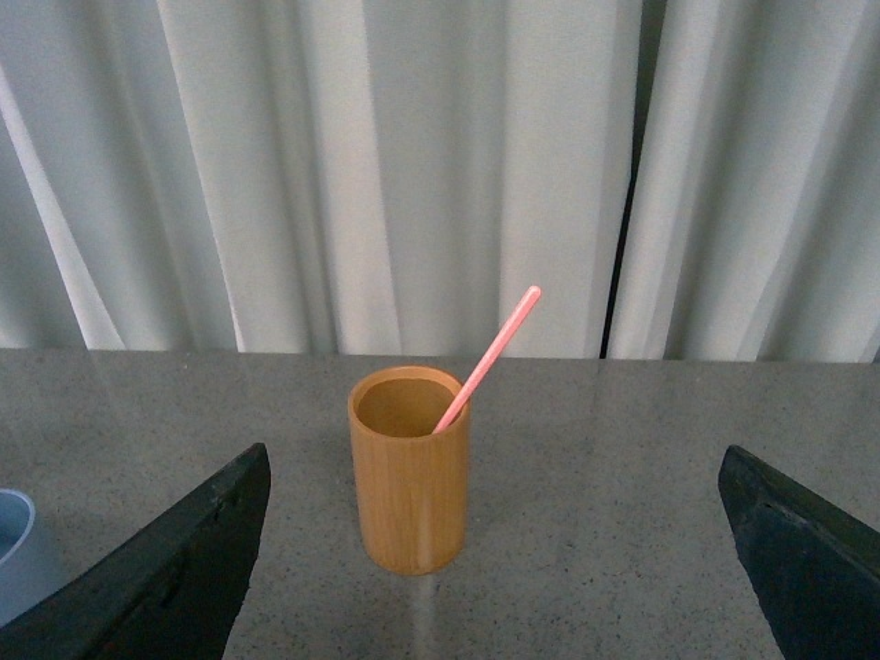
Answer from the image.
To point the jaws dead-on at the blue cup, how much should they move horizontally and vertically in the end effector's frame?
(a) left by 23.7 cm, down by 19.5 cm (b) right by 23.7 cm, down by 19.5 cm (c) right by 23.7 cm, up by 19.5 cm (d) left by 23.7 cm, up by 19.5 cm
(a)
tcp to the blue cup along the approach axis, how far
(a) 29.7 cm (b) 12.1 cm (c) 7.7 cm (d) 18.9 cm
(b)
